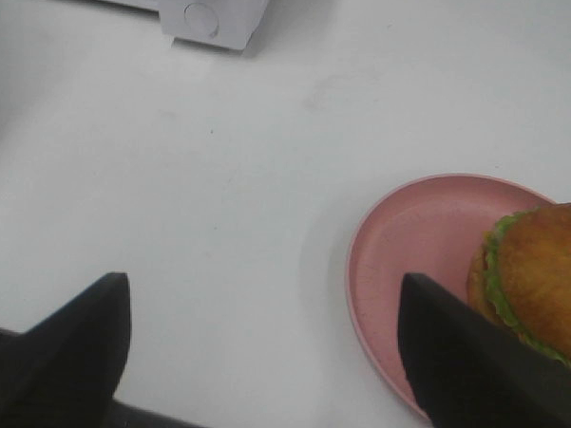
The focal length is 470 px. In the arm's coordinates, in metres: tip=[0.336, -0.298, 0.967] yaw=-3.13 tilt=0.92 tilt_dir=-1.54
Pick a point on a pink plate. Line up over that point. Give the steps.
Pink plate: at (409, 258)
Spot straight below the gripper: (268, 409)
Gap right in the picture ≈ 0.111 m
Gap up in the picture ≈ 0.106 m
Picture right, in the arm's axes = (cos(yaw), sin(yaw)) = (cos(-3.13), sin(-3.13)) = (-1.000, -0.012)
Picture up, in the arm's axes = (-sin(yaw), cos(yaw)) = (0.012, -1.000)
Move = gap right × picture right + gap up × picture up = 0.111 × (-1.000, -0.012) + 0.106 × (0.012, -1.000) = (-0.110, -0.107) m
Goal = tip + move = (0.336, -0.298) + (-0.110, -0.107) = (0.226, -0.405) m
Distance to move = √((-0.110)² + (-0.107)²) = 0.153 m
Lined up already (within 0.02 m)? 0.153 ≥ 0.02, so no
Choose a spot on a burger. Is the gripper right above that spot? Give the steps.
Burger: at (528, 276)
Spot straight below the gripper: (268, 409)
Gap right in the picture ≈ 0.145 m
Gap up in the picture ≈ 0.056 m
Picture right, in the arm's axes = (cos(yaw), sin(yaw)) = (cos(-3.13), sin(-3.13)) = (-1.000, -0.012)
Picture up, in the arm's axes = (-sin(yaw), cos(yaw)) = (0.012, -1.000)
Move = gap right × picture right + gap up × picture up = 0.145 × (-1.000, -0.012) + 0.056 × (0.012, -1.000) = (-0.144, -0.058) m
Goal = tip + move = (0.336, -0.298) + (-0.144, -0.058) = (0.192, -0.356) m
Distance to move = √((-0.144)² + (-0.058)²) = 0.155 m
Lined up (within 0.02 m)? 0.155 ≥ 0.02, so no
